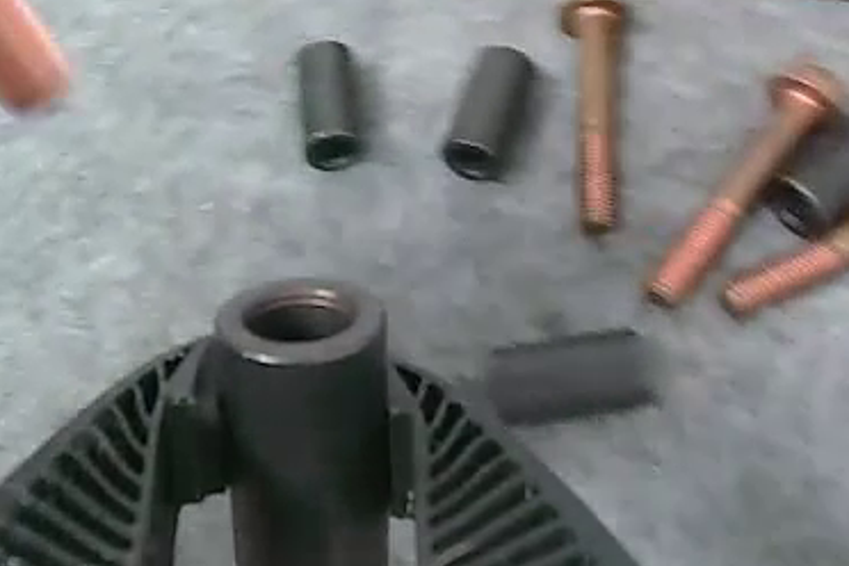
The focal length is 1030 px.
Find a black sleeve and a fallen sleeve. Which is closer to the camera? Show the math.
Black sleeve: at (297, 491), depth ≈ 12.1 cm
Fallen sleeve: at (571, 375), depth ≈ 23.3 cm
Comparison: 12.1 < 23.3
Closer to the camera: black sleeve
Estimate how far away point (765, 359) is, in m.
0.243
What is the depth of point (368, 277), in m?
0.272
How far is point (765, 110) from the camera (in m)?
0.277
